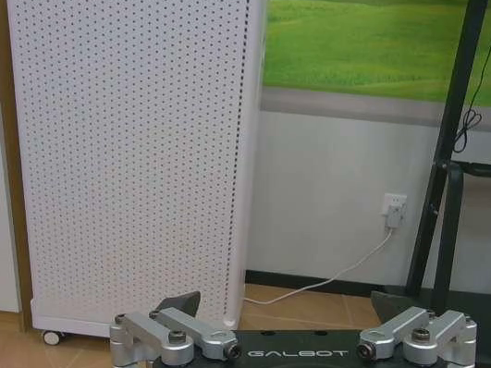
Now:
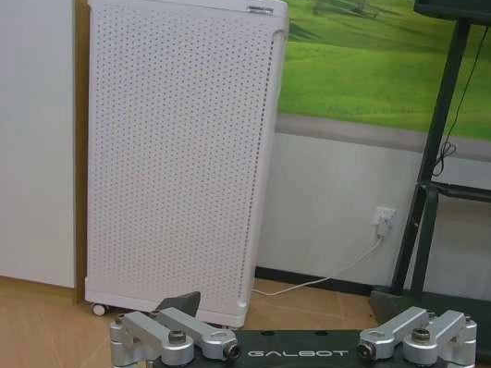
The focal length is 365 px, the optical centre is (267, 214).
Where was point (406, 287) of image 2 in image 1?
[426, 285]
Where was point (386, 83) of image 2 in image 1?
[391, 45]
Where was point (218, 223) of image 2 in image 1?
[192, 223]
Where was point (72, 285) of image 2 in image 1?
[16, 309]
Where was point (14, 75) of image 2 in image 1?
out of view
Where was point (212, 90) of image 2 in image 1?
[173, 48]
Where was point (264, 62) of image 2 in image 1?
[240, 6]
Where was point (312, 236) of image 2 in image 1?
[310, 232]
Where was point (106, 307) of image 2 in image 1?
[61, 334]
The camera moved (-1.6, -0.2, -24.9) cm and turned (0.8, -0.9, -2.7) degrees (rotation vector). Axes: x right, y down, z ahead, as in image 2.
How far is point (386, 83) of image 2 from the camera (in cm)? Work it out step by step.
In image 1: (391, 45)
Lens distortion: small
With the camera's turn undone = (391, 45) rotated by (-0.8, 0.9, 2.7) degrees = (404, 56)
Parallax in y = 56 − 83 = -27 px
Pixels from centre = 56 − 214 = -158 px
Depth = (focal length × move down − pixels from centre × move ahead) ÷ parallax = (365 × (-0.2) − (-158) × (-24.9)) ÷ (-27) = (-73 − 3934.2) ÷ (-27) = -4007.2 ÷ (-27) = 148.4 cm
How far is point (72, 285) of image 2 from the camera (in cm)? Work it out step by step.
In image 1: (16, 309)
Lens distortion: small
With the camera's turn undone = (16, 309) rotated by (-0.8, 0.9, 2.7) degrees = (19, 302)
Parallax in x = 19 − 72 = -53 px
Pixels from centre = 19 − 267 = -248 px
Depth = (focal length × move right − pixels from centre × move ahead) ÷ parallax = (365 × (-1.6) − (-248) × (-24.9)) ÷ (-53) = (-584 − 6175.2) ÷ (-53) = -6759.2 ÷ (-53) = 127.5 cm
